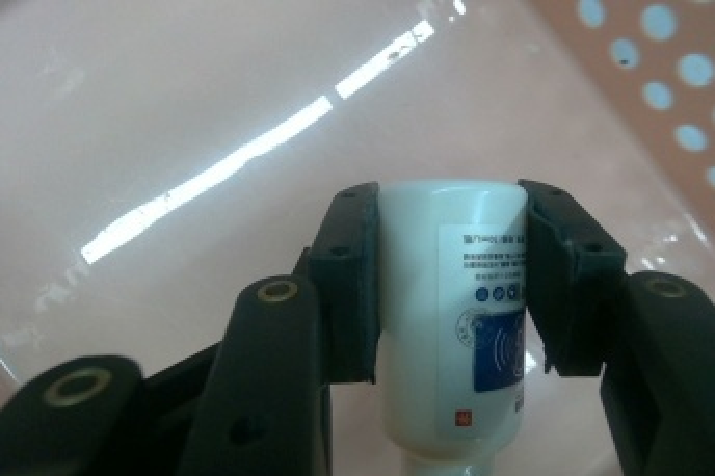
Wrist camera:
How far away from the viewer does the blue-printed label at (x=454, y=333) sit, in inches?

3.6

